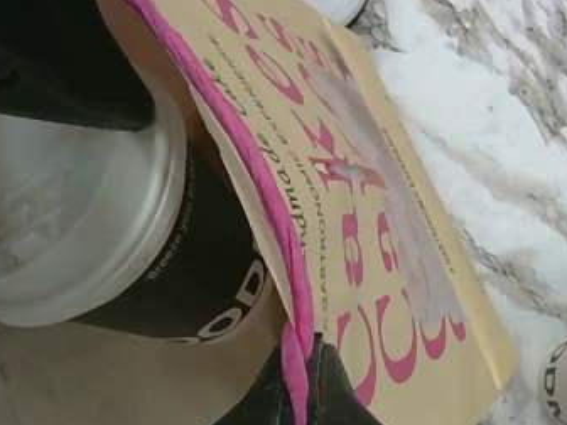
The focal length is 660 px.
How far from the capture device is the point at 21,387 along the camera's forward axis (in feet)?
0.803

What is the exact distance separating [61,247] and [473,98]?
353 mm

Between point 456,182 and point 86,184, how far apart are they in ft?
1.029

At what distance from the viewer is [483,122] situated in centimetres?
46.3

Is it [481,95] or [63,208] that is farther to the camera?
[481,95]

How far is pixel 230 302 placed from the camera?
25.3cm

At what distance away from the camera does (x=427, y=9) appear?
482mm

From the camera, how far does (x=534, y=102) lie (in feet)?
1.540

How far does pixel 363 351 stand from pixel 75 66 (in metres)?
0.100

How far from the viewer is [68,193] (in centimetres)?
18.9

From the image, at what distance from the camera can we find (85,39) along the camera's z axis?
6.67 inches

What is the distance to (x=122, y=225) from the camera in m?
0.187

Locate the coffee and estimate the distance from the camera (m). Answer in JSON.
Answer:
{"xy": [46, 225], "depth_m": 0.189}

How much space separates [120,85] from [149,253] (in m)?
0.047

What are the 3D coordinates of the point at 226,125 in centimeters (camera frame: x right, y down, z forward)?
(-1.1, -1.7, 13.6)

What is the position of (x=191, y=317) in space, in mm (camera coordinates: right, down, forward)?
(-33, 38, 241)

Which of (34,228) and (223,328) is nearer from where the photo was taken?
(34,228)
